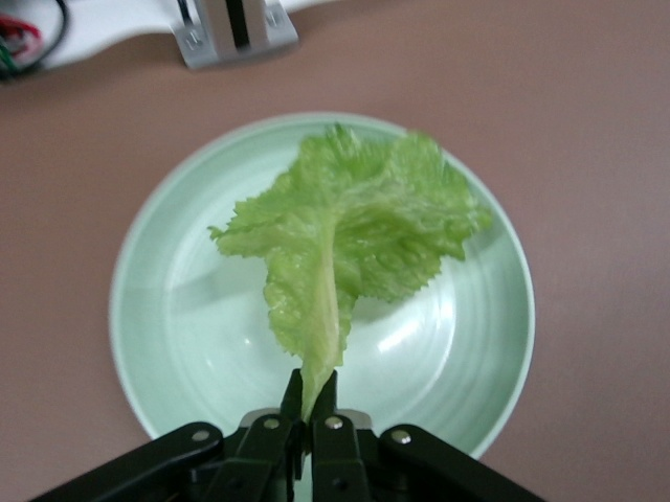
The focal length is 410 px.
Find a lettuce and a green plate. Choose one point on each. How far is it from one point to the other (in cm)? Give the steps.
Lettuce: at (361, 219), depth: about 15.4 cm
Green plate: at (438, 360), depth: about 19.7 cm
Difference across the image: about 7.6 cm
Depth difference = 19.7 - 15.4 = 4.3 cm
Straight-line distance = sqrt(difference across the image^2 + depth difference^2) = sqrt(7.6^2 + 4.3^2) = 8.7 cm
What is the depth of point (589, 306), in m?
0.215
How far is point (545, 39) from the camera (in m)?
0.297
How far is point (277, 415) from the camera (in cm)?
12.5
